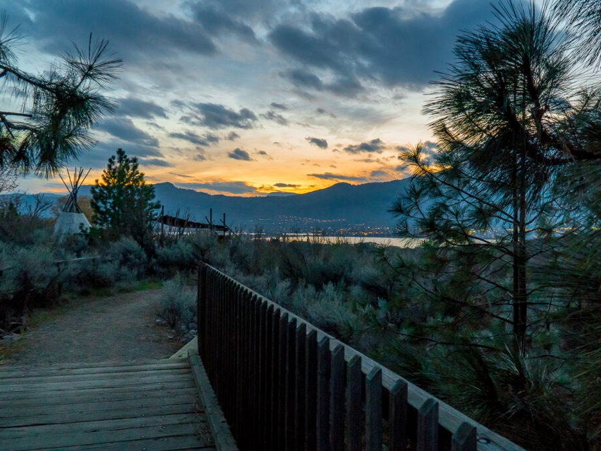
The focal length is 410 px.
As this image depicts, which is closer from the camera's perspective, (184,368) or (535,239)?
(535,239)

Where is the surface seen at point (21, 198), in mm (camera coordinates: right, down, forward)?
(-16758, -1606, 25192)

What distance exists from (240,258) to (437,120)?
39.2 feet

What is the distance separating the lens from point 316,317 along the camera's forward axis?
19.2 ft

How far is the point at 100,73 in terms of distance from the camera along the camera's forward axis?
23.9 feet

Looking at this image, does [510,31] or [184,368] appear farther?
[184,368]

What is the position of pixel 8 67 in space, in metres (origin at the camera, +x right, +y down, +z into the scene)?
(-4.72, -2.55, 6.79)

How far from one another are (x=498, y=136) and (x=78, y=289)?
10992mm

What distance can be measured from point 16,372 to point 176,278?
18.2 ft

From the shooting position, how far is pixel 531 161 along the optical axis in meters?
2.45

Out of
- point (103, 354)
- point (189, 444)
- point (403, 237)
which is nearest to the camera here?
point (189, 444)

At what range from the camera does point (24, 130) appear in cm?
708

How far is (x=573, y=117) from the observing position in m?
2.12

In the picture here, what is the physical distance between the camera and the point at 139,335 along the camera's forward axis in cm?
738

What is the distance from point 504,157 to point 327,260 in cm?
891

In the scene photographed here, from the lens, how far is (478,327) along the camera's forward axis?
380cm

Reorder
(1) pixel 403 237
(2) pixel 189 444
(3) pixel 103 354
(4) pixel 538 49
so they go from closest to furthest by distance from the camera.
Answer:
(4) pixel 538 49 < (2) pixel 189 444 < (1) pixel 403 237 < (3) pixel 103 354

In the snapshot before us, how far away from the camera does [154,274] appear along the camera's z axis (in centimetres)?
1433

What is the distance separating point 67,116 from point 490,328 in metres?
7.33

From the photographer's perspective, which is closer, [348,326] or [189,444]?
[189,444]

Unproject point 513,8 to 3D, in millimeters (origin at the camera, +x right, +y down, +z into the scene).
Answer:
(1389, -1411, 2621)

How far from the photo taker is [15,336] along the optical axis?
6949 millimetres

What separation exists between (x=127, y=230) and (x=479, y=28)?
16.3 metres
